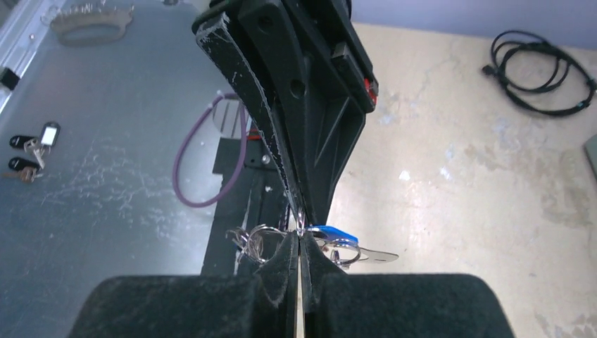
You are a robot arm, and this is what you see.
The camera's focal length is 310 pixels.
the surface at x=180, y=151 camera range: 19.5 inches.
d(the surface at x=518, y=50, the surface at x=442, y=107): 9.0 inches.
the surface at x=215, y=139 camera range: 20.0 inches.
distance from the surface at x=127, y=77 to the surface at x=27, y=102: 6.7 inches.
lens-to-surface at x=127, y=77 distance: 21.7 inches.
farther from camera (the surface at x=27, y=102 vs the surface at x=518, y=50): The surface at x=518, y=50.
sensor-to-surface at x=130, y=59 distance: 22.3 inches.
